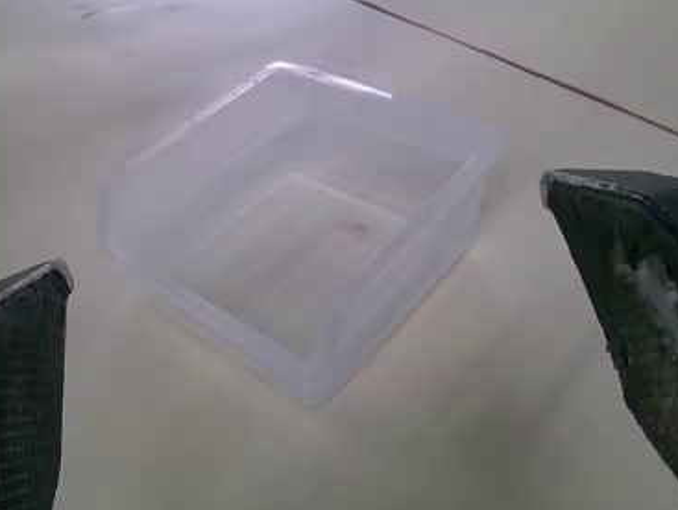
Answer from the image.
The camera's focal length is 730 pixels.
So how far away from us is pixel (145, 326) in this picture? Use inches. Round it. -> 9 in
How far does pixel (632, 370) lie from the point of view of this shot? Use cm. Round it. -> 9 cm
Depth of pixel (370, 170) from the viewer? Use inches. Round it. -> 12 in
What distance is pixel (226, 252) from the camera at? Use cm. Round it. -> 26 cm
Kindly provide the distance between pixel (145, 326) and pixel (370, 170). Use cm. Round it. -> 12 cm
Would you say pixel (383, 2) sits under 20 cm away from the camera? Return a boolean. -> false
